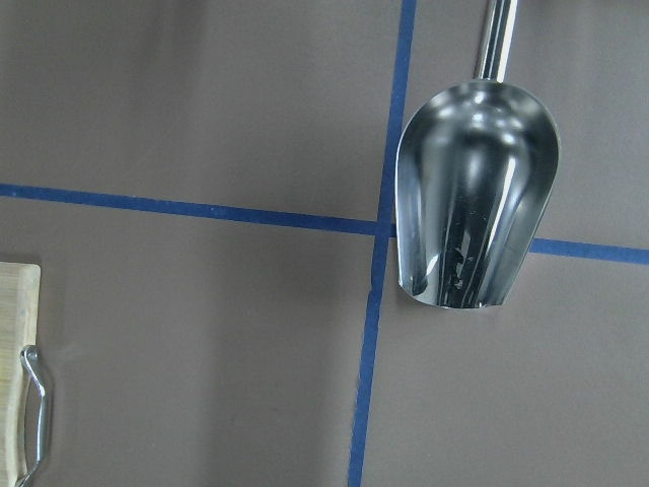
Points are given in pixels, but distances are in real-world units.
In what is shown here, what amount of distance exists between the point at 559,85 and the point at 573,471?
264 millimetres

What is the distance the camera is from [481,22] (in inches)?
12.89

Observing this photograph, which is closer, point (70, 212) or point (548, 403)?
point (548, 403)

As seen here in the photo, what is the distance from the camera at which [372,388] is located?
1.100ft

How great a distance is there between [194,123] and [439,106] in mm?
180

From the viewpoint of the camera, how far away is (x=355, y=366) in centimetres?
33.7

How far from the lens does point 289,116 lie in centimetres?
34.3

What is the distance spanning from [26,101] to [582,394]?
1.524ft

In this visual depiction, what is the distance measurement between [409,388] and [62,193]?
0.985ft

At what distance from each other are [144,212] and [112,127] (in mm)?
70

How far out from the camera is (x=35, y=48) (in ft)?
1.200

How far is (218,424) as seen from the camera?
348 mm

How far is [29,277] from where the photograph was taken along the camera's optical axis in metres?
0.354

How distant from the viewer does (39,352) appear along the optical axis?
365mm

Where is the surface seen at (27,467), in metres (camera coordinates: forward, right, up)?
(0.363, -0.232, -0.175)

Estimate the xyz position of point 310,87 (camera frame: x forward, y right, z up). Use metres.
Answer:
(0.341, -0.011, 0.112)

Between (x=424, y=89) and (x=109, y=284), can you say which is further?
(x=109, y=284)

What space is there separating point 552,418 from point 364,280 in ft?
0.522

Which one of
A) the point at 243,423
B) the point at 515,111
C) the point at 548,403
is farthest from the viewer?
the point at 243,423

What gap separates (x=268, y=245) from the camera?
1.130ft

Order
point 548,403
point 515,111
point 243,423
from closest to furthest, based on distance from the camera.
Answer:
point 515,111, point 548,403, point 243,423

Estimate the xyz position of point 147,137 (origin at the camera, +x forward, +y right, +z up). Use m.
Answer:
(0.355, -0.135, 0.079)

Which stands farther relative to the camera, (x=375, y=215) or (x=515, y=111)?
(x=375, y=215)
